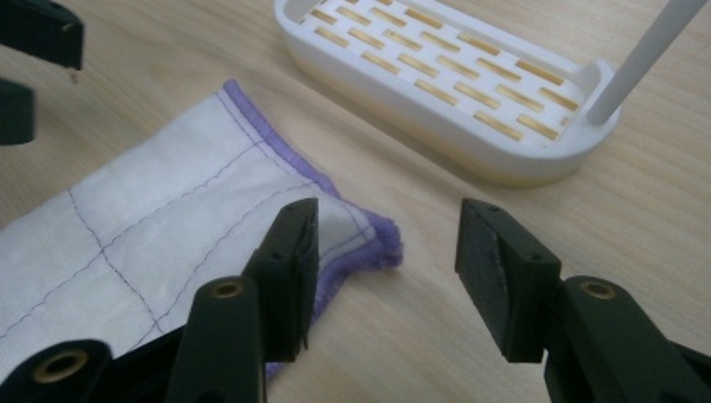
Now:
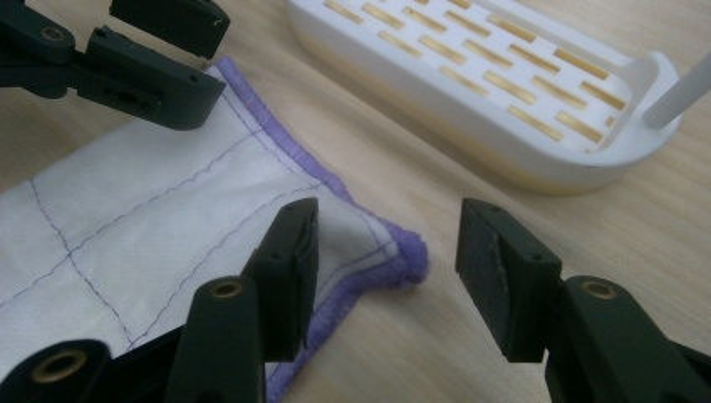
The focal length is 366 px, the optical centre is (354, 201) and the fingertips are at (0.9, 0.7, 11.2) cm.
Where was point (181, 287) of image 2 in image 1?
[195, 273]
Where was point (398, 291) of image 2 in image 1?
[379, 271]
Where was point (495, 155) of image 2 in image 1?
[464, 154]
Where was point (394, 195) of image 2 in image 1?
[378, 191]
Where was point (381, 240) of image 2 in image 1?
[361, 225]
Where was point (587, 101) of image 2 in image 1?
[545, 104]
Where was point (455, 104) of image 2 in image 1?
[427, 112]
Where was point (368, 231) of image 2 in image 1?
[350, 217]
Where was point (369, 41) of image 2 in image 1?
[354, 62]
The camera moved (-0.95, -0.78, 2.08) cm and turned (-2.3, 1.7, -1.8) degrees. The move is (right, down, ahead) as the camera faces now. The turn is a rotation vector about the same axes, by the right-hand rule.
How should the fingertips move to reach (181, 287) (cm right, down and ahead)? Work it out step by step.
Same point in image 1: (195, 273)
Lens distortion: small
Corrected for the turn = (195, 273) rotated by (2.3, -1.7, 1.8) degrees = (181, 254)
Shift in y = 254 − 287 = -33 px
Pixels from centre = 254 − 201 = 53 px
Depth = (focal length × move down − pixels from centre × move ahead) ÷ shift = (366 × (-0.78) − 53 × 2.08) ÷ (-33) = (-285.48 − 110.24) ÷ (-33) = -395.72 ÷ (-33) = 12.0 cm
Right of the camera = (x − centre x) × depth ÷ focal length = (181 − 354) × 12.0 ÷ 366 = -5.7 cm
Down from the camera = (y − centre y) × depth ÷ focal length = (287 − 201) × 12.0 ÷ 366 = 2.8 cm
Offset = (right, down, depth) − fingertips = (-5.7, 2.8, 12.0) − (0.9, 0.7, 11.2) = (-6.6, 2.1, 0.8) cm
Would the fingertips close on that exact spot? no
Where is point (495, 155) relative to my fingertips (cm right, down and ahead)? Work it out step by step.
Same point in image 1: (464, 154)
Lens distortion: small
Corrected for the turn = (464, 154) rotated by (2.3, -1.7, 1.8) degrees = (455, 143)
Shift in x = 455 − 495 = -40 px
Pixels from centre = 455 − 354 = 101 px
Depth = (focal length × move right − pixels from centre × move ahead) ÷ shift = (366 × (-0.95) − 101 × 2.08) ÷ (-40) = (-347.7 − 210.08) ÷ (-40) = -557.78 ÷ (-40) = 13.9 cm
Right of the camera = (x − centre x) × depth ÷ focal length = (495 − 354) × 13.9 ÷ 366 = 5.4 cm
Down from the camera = (y − centre y) × depth ÷ focal length = (155 − 201) × 13.9 ÷ 366 = -1.7 cm
Offset = (right, down, depth) − fingertips = (5.4, -1.7, 13.9) − (0.9, 0.7, 11.2) = (4.5, -2.4, 2.7) cm
Would the fingertips close on that exact spot? no
